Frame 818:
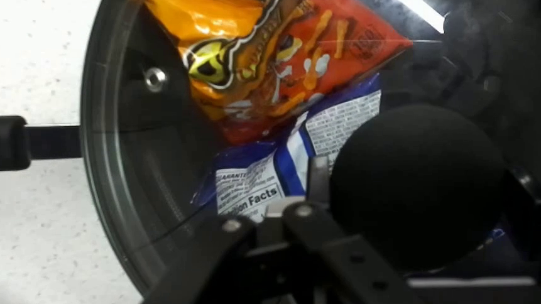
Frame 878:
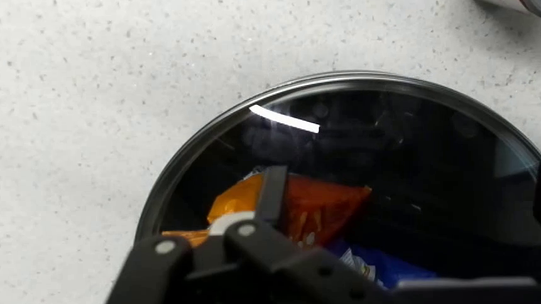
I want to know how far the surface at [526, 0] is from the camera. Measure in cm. The distance from the camera to the surface at [526, 0] is 18.2cm.
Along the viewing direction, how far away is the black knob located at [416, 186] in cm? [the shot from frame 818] The distance from the camera to the black knob located at [416, 186] is 14.4cm.
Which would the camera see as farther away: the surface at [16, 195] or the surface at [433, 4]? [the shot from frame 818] Of the surface at [16, 195] and the surface at [433, 4], the camera is farther from the surface at [16, 195].
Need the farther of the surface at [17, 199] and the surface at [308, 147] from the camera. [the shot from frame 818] When the surface at [17, 199] and the surface at [308, 147] are compared by camera distance, the farther is the surface at [17, 199].
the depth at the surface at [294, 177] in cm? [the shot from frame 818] Along the camera's viewing axis, the surface at [294, 177] is 22.8cm out.
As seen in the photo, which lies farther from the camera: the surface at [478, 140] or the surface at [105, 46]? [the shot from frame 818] Of the two, the surface at [478, 140] and the surface at [105, 46], the farther is the surface at [105, 46].
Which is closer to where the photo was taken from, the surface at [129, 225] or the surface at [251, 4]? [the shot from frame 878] From the camera's viewpoint, the closer of the surface at [129, 225] and the surface at [251, 4] is the surface at [251, 4].
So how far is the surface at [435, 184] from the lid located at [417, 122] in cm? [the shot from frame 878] The distance of the surface at [435, 184] from the lid located at [417, 122] is about 5.0cm.
